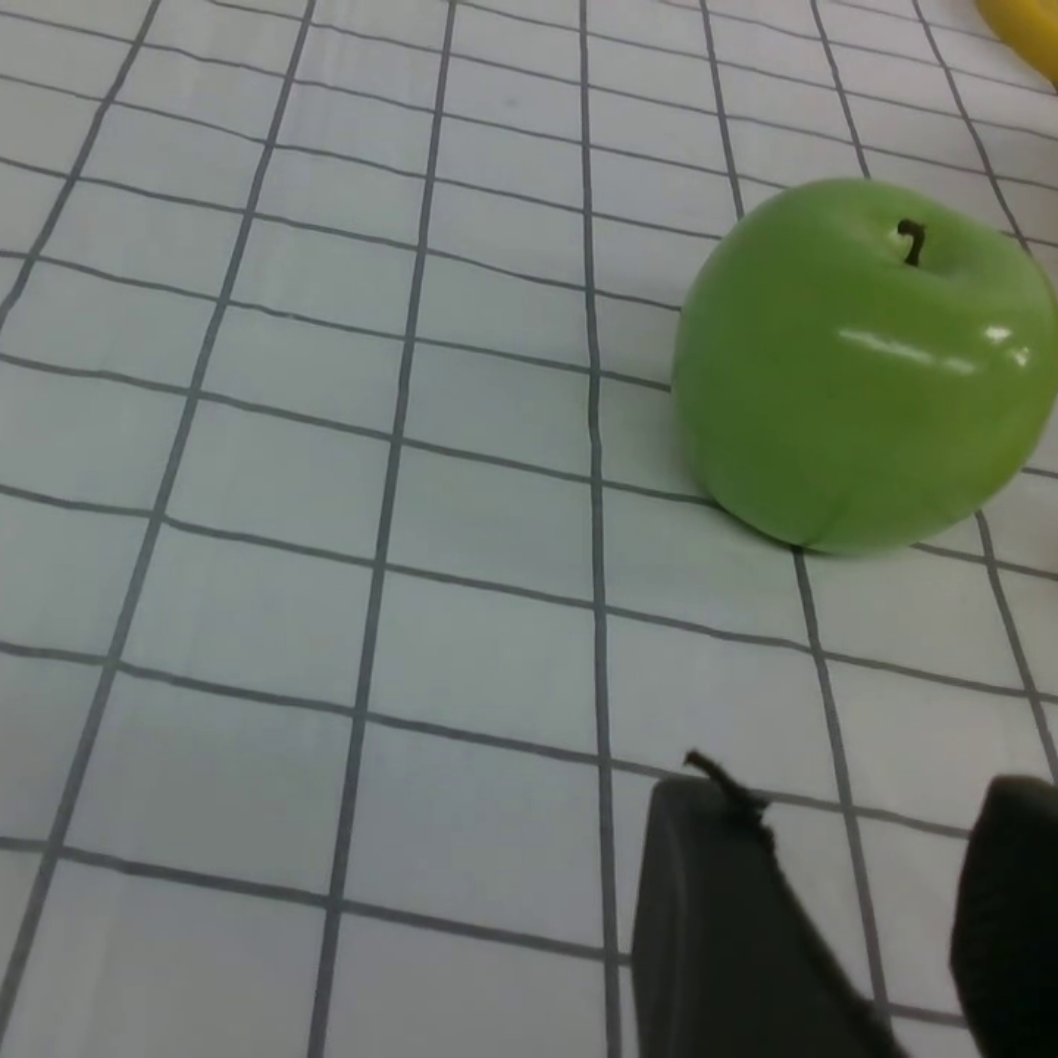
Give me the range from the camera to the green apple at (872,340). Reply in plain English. The depth is 25.9 cm.
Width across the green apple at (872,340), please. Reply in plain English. Maybe 7.6 cm.
